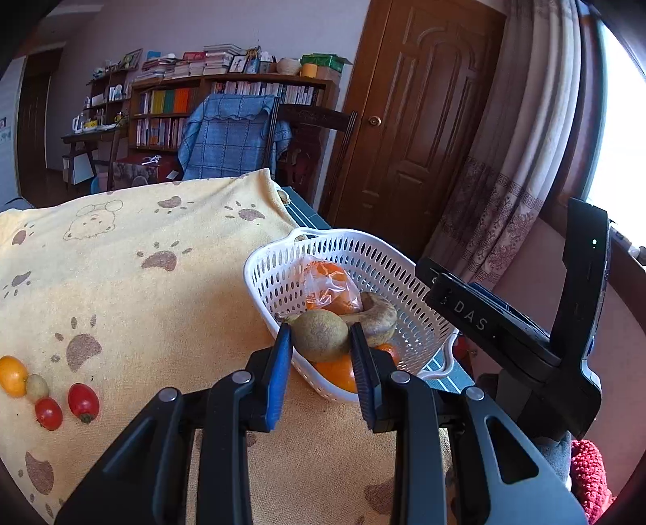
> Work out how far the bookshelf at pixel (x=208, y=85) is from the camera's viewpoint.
43.7 in
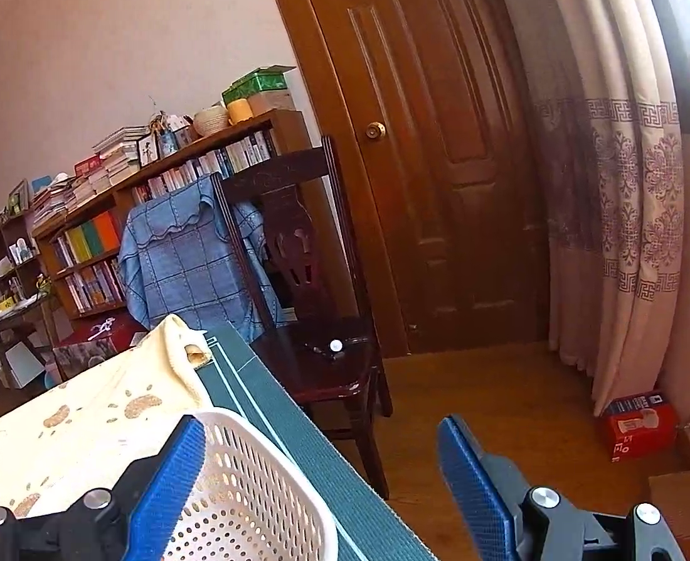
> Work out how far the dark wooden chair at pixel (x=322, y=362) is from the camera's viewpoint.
38.3 in
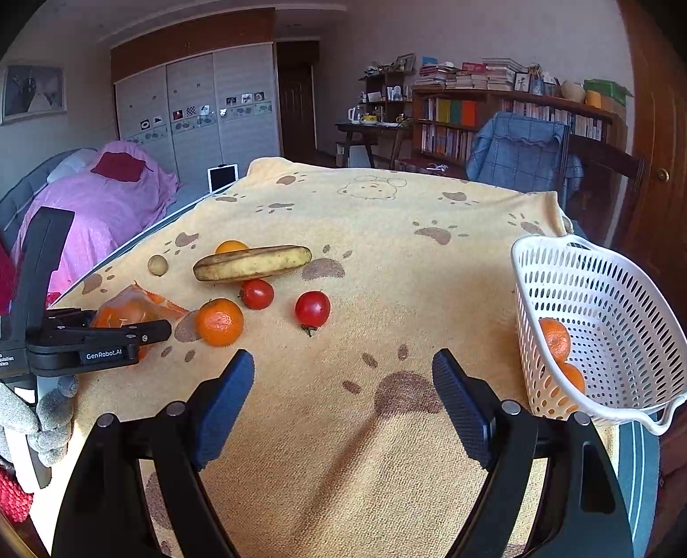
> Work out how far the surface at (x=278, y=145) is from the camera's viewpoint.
134.1 in
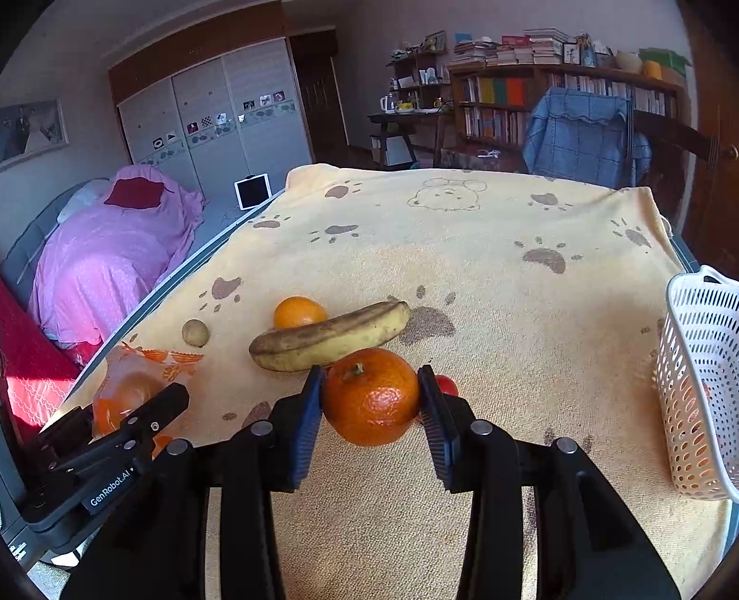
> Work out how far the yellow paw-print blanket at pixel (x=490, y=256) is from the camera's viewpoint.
10.4 in
